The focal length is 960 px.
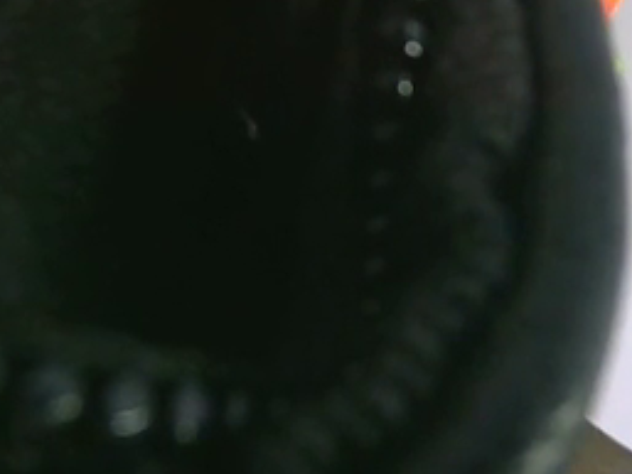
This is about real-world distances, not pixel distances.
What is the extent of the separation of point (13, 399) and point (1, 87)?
0.022 meters

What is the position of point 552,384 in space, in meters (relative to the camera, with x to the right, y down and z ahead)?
(0.015, 0.009, 0.061)

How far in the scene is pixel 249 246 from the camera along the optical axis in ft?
0.282

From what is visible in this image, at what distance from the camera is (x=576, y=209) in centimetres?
6.3

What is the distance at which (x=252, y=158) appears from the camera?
0.285 feet

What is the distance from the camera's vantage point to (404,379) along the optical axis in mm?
63

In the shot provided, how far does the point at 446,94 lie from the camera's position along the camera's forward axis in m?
0.067

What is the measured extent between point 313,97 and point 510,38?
1.9 centimetres

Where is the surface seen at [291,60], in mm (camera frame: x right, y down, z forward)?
(-2, -15, 82)

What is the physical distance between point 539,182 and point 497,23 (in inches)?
0.48

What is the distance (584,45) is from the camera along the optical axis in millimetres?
66

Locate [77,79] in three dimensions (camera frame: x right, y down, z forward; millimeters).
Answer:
(-18, -12, 73)

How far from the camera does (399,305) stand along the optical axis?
0.065 m

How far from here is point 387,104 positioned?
6.9cm

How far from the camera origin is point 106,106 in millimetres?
75

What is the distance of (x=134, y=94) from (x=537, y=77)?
0.105 feet
